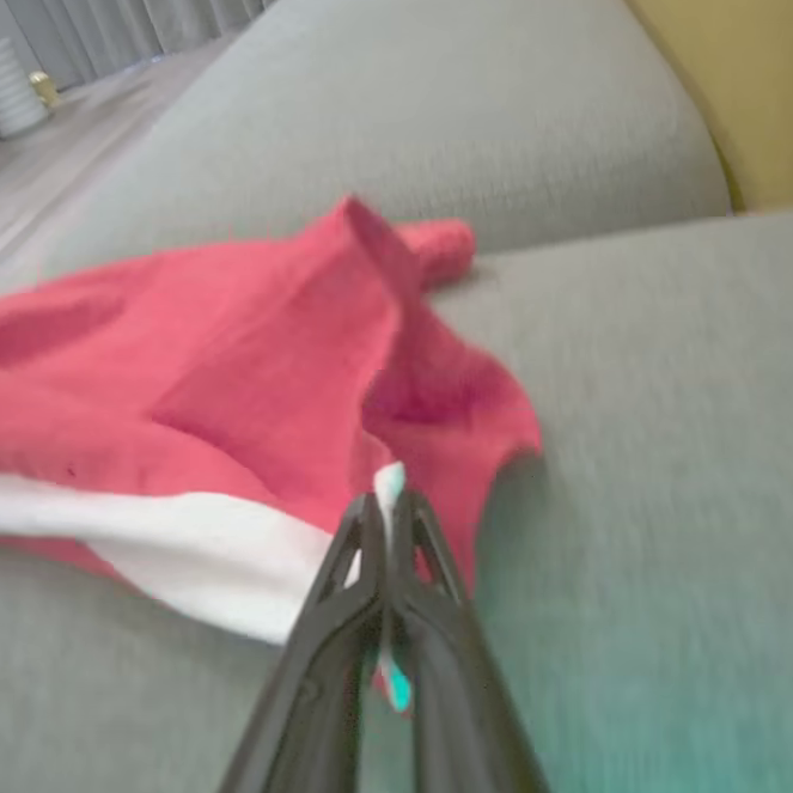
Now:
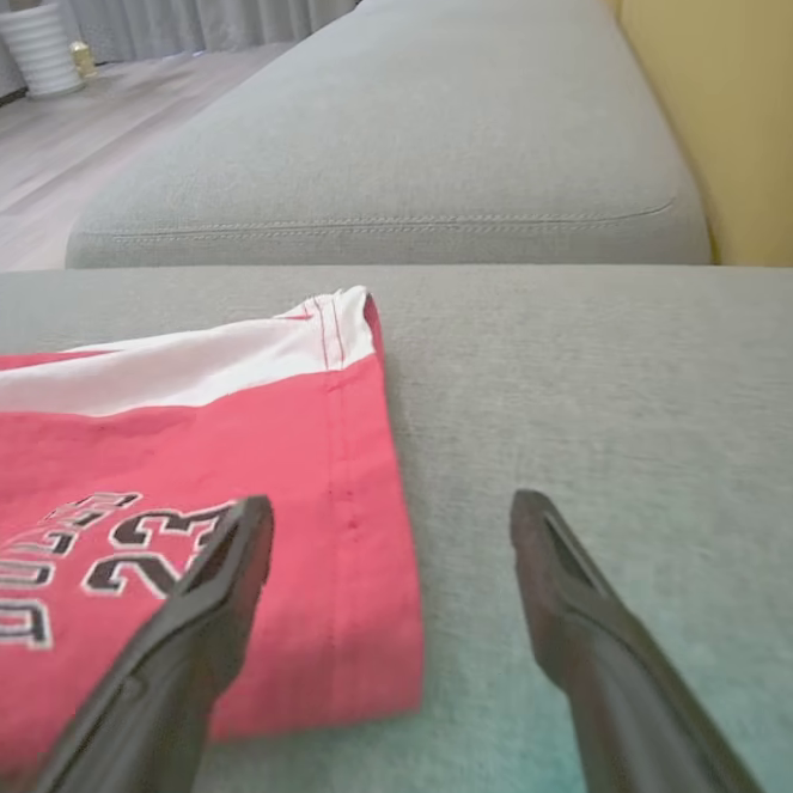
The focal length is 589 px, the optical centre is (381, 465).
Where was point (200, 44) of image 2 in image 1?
[157, 49]
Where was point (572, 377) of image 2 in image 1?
[584, 420]
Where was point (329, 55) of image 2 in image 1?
[274, 40]
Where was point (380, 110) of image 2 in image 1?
[332, 94]
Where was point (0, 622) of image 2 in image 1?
out of view
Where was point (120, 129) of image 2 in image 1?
[91, 154]
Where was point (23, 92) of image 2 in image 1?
out of view
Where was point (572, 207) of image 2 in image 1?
[559, 167]
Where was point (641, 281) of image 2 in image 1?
[653, 262]
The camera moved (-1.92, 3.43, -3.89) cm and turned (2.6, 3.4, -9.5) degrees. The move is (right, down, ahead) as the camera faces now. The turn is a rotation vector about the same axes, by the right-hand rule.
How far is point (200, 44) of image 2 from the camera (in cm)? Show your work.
In image 1: (157, 49)
Lens distortion: too large to triangulate
Depth ≈ 327.6 cm
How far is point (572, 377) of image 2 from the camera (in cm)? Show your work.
In image 1: (584, 420)
Lens distortion: small
Without the rotation = (584, 420) rotated by (-2.6, -3.4, 9.5) degrees = (548, 478)
Parallax in y = 478 - 377 = 101 px
Pixels from centre = 478 - 465 = 13 px
Depth = (focal length · move down - pixels from centre · move ahead) / parallax = (589 · 3.43 - 13 · (-3.89)) / 101 = (2020.27 - (-50.57)) / 101 = 2070.84 / 101 = 20.5 cm
